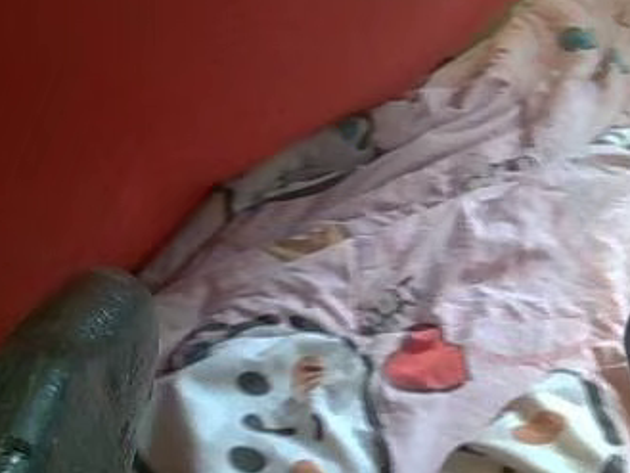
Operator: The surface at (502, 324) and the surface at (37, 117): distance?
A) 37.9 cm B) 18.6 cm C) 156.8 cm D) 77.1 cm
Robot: A)
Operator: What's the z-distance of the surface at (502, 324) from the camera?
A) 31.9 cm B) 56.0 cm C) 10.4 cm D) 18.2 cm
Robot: B)
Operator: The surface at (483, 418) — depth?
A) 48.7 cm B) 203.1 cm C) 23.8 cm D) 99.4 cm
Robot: A)
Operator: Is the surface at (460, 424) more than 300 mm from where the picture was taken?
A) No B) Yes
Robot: B)
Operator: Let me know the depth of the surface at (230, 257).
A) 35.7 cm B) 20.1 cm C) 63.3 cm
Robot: C)
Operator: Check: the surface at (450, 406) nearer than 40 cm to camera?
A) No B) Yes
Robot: A)
